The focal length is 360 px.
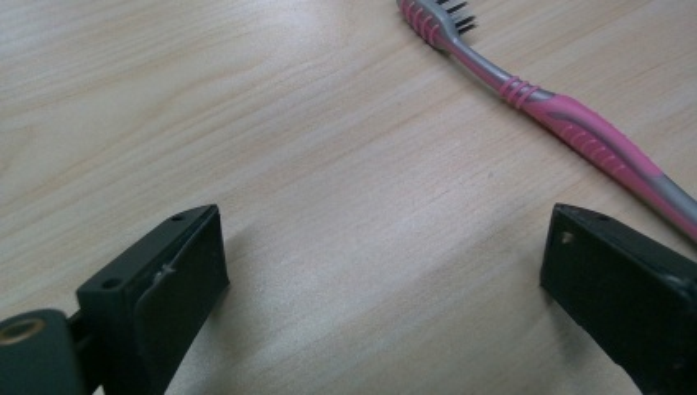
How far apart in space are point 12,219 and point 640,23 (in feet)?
0.772

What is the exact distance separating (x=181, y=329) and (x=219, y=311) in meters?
0.030

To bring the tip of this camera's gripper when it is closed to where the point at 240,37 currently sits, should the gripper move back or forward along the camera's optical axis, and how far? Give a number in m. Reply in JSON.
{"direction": "forward", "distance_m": 0.025}

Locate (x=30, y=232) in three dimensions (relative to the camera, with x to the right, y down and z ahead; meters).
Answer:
(-0.095, 0.010, 0.106)

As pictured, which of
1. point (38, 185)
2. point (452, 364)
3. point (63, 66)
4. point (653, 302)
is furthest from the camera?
point (63, 66)

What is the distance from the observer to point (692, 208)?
0.099 metres

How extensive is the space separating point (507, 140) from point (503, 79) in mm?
21

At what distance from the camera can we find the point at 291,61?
13.3 centimetres

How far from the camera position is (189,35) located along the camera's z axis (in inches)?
5.48

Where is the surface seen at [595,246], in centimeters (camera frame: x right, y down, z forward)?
(5.0, 1.0, 7.1)

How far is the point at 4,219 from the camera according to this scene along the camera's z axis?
0.108 metres

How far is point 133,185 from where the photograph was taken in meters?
0.112

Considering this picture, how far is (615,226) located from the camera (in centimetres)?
7.4

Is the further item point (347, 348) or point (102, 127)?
point (102, 127)

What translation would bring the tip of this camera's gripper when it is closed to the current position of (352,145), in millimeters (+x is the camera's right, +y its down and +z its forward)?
(-8, -25, 5)

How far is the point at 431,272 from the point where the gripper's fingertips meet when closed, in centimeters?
2.3

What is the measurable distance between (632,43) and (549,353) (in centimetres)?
12.5

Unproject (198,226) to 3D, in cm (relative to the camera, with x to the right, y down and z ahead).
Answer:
(-3.3, 0.6, 7.8)

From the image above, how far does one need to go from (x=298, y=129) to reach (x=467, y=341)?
0.083 meters

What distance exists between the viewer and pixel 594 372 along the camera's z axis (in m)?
0.091

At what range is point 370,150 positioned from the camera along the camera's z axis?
0.117m

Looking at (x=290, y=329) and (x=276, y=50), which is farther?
(x=276, y=50)

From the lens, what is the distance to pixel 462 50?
12.6 cm

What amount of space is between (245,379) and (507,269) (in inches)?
3.03

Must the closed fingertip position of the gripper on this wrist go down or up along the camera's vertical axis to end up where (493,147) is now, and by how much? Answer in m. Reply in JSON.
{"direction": "up", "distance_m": 0.024}

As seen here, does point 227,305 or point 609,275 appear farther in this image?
point 227,305

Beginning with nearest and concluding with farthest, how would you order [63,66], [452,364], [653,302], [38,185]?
[653,302], [452,364], [38,185], [63,66]
